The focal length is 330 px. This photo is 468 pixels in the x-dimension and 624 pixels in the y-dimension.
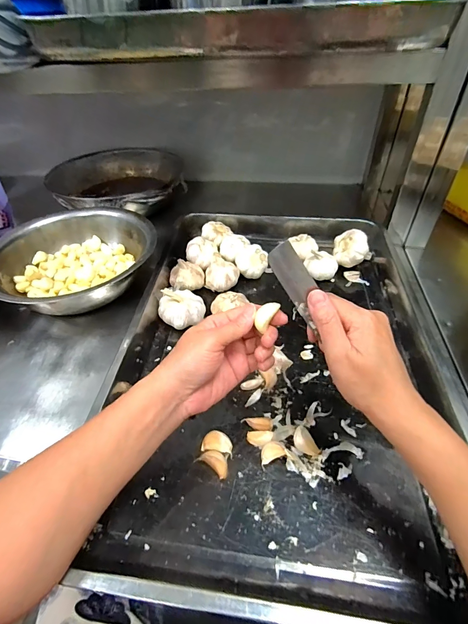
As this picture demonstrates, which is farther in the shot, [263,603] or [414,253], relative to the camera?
[414,253]

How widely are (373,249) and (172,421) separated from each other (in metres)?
0.494

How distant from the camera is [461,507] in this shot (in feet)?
0.778

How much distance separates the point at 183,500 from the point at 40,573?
0.138m

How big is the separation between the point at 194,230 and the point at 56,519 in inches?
21.32

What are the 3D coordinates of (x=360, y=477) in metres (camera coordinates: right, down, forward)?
(0.130, 0.172, 0.353)

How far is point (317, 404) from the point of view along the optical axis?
0.413 m

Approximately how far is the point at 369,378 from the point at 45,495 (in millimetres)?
264

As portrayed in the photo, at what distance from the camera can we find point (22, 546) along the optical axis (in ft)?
0.731

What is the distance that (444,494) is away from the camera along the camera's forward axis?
24.2cm

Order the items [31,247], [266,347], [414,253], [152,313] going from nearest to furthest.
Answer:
1. [266,347]
2. [152,313]
3. [31,247]
4. [414,253]

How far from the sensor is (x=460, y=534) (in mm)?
239

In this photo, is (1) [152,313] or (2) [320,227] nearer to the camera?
(1) [152,313]

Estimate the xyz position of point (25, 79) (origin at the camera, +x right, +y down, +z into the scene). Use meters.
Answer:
(-0.669, -0.744, 1.014)

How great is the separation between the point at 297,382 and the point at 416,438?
0.192 meters

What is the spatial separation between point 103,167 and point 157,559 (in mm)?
850

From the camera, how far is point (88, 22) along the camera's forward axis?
0.429 metres

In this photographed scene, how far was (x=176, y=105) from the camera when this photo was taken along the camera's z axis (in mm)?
1169

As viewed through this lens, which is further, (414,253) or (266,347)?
(414,253)

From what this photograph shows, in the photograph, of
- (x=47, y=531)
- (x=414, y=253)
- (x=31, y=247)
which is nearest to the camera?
(x=47, y=531)

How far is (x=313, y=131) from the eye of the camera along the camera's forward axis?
1.185 metres

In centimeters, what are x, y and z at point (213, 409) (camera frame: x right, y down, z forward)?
(-2.7, 12.2, 41.1)

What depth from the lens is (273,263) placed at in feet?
0.960
